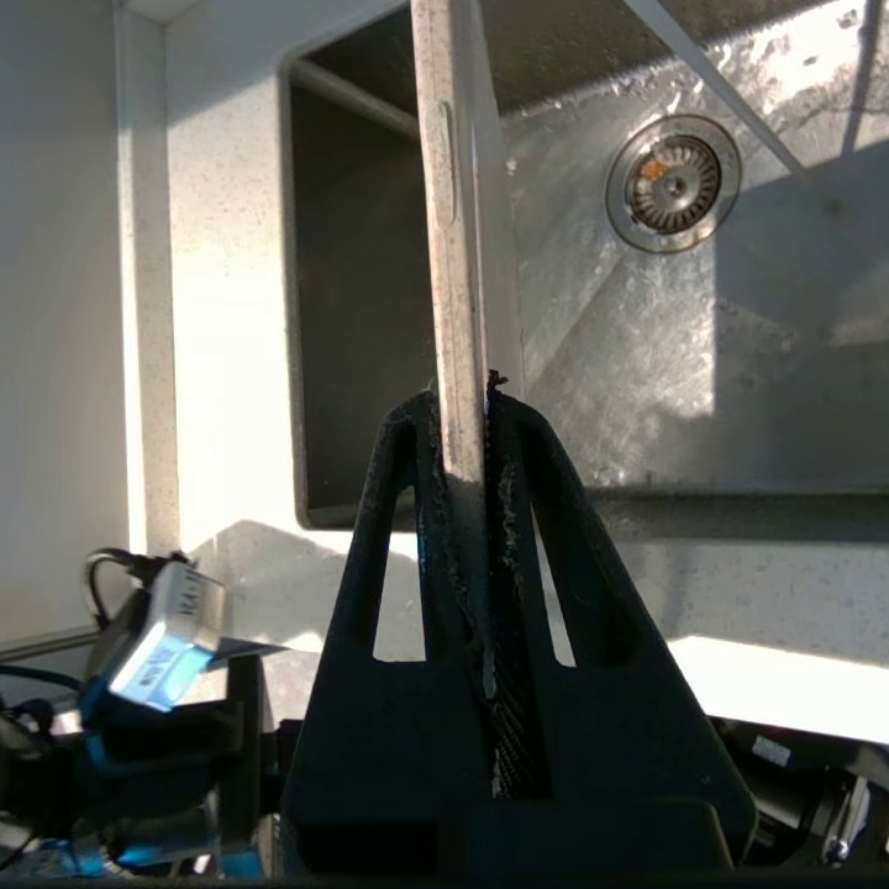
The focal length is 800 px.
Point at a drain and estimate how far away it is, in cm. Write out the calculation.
Location: (674, 168)
Endpoints: (673, 117), (673, 251)
Size in pixels = 251 - 117 = 134 px
Physical size ≈ 11.4 cm
Depth = focal length * physical size / size in pixels = 800 * 11.4 / 134 = 68.1 cm
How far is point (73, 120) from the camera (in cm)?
73.4
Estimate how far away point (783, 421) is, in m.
0.615
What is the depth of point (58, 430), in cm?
71.2
